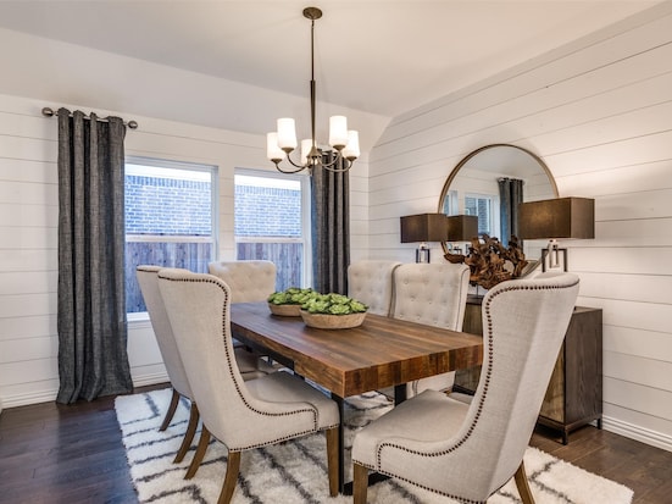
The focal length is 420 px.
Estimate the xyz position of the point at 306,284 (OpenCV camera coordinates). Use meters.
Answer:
(-0.31, 0.35, 4.48)

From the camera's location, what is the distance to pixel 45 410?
2980mm

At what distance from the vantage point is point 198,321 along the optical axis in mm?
1563

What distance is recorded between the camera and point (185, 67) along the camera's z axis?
3.25 m

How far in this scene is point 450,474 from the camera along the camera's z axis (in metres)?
1.31

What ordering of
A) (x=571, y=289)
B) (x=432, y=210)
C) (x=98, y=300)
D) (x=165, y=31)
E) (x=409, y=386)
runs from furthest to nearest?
(x=432, y=210) > (x=98, y=300) > (x=165, y=31) > (x=409, y=386) > (x=571, y=289)

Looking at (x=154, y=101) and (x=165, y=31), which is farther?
(x=154, y=101)

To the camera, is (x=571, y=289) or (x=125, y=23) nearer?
(x=571, y=289)

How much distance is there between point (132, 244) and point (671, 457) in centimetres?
400

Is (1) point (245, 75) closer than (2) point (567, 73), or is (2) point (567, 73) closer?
(2) point (567, 73)

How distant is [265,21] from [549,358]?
246 centimetres

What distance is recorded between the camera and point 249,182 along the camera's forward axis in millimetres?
4211

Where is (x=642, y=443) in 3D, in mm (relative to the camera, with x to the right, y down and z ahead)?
(1779, 1113, 2426)

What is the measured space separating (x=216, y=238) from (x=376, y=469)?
293cm

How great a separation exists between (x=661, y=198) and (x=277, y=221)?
10.4 ft

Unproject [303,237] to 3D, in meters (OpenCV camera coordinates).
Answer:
(-0.35, -0.16, 4.50)

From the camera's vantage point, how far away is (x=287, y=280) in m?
4.41

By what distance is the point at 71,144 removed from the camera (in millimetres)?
3177

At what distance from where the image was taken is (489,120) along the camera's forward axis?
336cm

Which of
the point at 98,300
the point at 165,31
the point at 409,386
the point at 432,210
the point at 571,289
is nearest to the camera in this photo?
the point at 571,289

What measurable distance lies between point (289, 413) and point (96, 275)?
222 centimetres

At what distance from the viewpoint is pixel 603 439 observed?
2473 mm

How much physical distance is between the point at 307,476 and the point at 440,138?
9.72 ft
